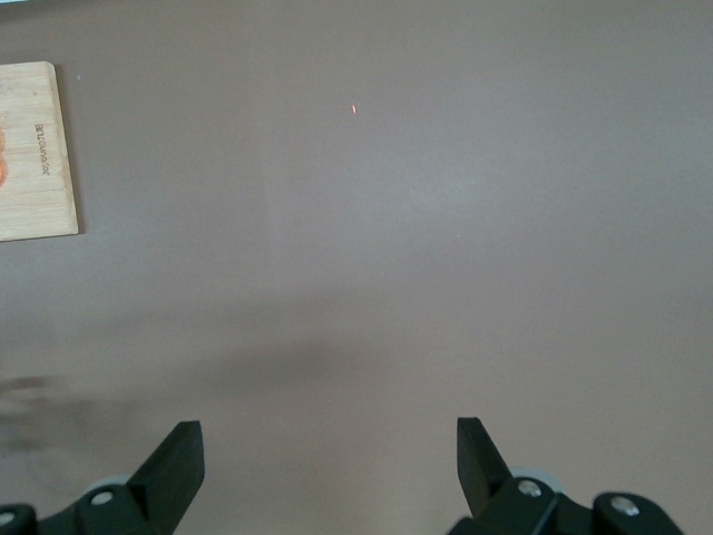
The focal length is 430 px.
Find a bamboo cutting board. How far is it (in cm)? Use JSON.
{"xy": [36, 181], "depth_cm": 61.2}
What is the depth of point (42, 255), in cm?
63.3
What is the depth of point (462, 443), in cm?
14.7
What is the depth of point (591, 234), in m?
0.617
